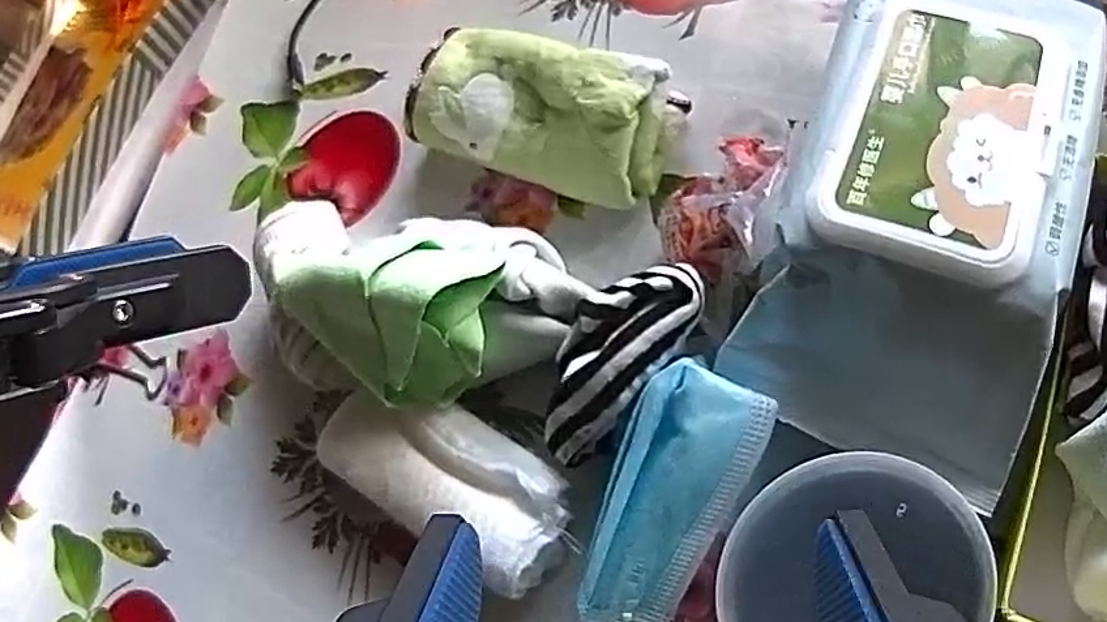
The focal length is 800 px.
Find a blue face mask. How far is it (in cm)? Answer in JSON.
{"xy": [696, 436], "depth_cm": 22.0}
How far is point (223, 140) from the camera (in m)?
0.396
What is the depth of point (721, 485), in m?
0.229
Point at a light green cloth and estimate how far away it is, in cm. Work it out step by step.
Location: (565, 118)
Endpoints: (527, 180), (559, 41)
Apparent span = √((559 - 527)² + (180 - 41)²) = 143 px
Real span ≈ 5.6 cm
Distance = focal length · real span / apparent span = 800 · 5.6 / 143 = 31.3 cm
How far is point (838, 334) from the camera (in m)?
0.225
